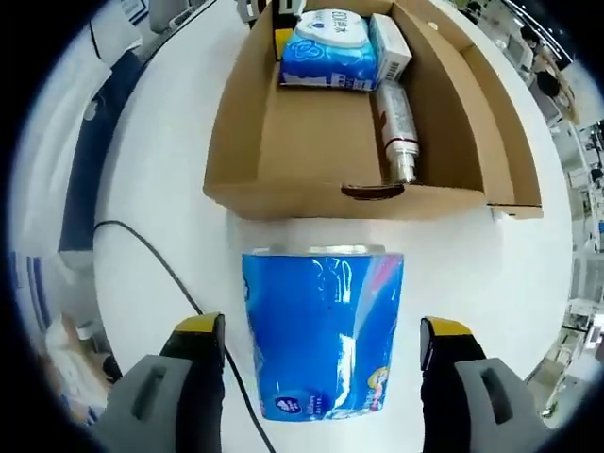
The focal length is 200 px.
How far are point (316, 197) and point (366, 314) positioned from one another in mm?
67

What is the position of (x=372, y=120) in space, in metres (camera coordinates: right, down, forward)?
(0.059, -0.113, 0.178)

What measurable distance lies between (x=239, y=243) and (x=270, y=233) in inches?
1.19

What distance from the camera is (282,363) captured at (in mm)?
92

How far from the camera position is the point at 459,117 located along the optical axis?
3.73 inches

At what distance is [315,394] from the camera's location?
0.298 ft

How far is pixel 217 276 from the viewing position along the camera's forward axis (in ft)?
0.541

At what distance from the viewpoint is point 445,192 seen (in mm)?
80

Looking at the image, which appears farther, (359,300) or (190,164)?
(190,164)

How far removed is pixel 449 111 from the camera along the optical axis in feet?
0.335

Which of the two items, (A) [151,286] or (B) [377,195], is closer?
(B) [377,195]

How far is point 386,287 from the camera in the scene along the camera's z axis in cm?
10.1

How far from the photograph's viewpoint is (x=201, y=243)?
0.545 feet

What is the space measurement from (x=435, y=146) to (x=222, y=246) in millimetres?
201

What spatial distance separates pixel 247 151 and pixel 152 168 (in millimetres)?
149

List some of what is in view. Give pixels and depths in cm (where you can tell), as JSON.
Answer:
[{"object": "blue plastic-wrapped soft pack", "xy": [323, 329], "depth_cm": 9.5}, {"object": "shoe box", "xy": [310, 201]}, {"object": "black cable", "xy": [160, 258]}]

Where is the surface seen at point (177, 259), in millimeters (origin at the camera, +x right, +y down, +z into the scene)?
(-138, 29, 164)

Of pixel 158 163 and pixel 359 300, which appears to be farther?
pixel 158 163
